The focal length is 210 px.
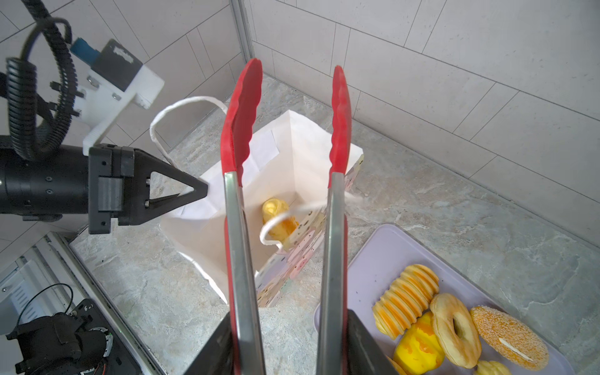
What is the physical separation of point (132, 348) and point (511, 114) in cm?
83.7

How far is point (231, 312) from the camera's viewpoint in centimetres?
7.9

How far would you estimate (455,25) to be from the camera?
0.357 m

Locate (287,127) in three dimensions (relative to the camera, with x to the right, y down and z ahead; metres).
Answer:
(-0.003, -0.097, 0.291)

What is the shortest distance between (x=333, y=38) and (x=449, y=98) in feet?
0.948

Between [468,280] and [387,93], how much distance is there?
0.426m

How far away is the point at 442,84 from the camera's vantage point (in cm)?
42.8

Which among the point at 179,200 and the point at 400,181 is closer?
the point at 179,200

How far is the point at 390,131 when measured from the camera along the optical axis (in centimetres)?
58.3

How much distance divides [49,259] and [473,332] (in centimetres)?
90.8

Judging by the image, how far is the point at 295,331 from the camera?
1.353 ft

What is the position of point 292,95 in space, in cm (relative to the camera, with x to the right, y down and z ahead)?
(1.1, -31.5, 66.1)

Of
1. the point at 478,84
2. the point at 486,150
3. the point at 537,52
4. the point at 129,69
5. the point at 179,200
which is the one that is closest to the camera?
the point at 129,69

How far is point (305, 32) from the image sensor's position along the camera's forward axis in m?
0.538

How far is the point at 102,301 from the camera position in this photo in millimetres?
452

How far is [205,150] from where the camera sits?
1.970 feet

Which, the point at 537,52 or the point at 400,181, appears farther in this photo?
the point at 400,181

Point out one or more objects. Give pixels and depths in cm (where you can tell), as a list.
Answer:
- cord handle (272, 223)
- lilac tray (383, 253): 45.4 cm
